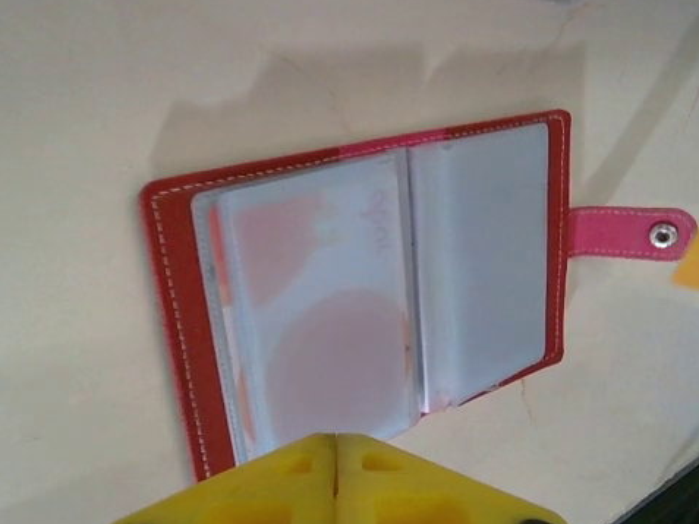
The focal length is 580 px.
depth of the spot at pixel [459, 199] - 18.9cm.
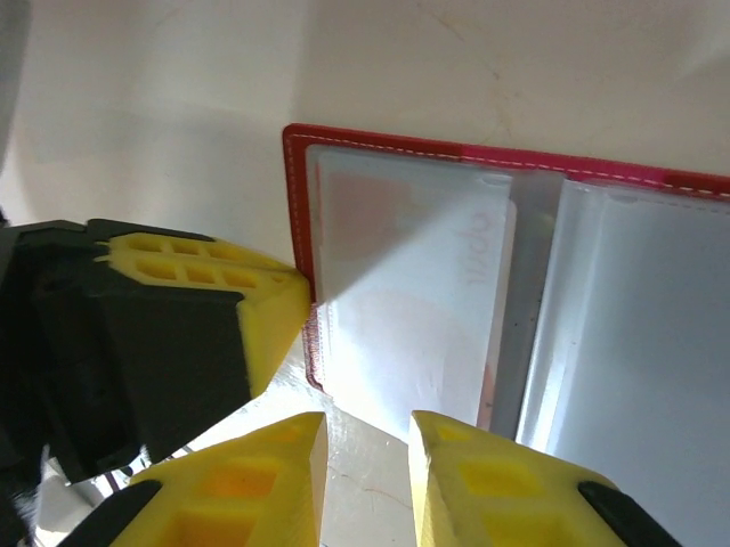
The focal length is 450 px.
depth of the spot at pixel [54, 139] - 24.7cm.
